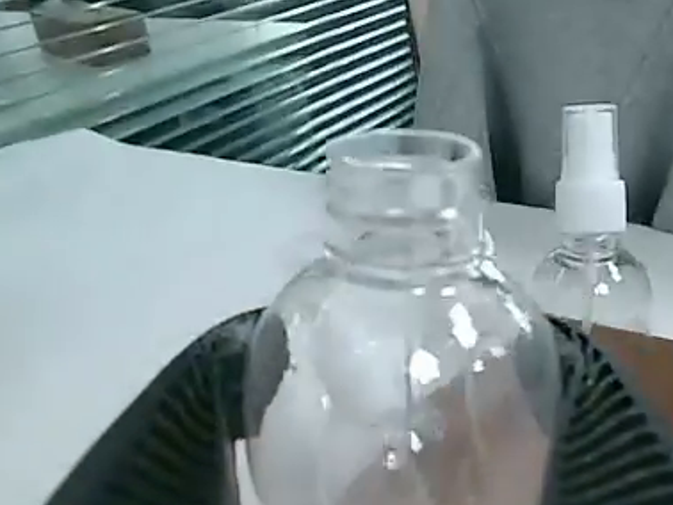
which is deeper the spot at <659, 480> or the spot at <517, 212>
The spot at <517, 212>
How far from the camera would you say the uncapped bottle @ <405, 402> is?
Approximately 10.6 cm
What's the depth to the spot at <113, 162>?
Approximately 86.5 cm
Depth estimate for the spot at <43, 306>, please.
Approximately 56.3 cm
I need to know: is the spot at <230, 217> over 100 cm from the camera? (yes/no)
No
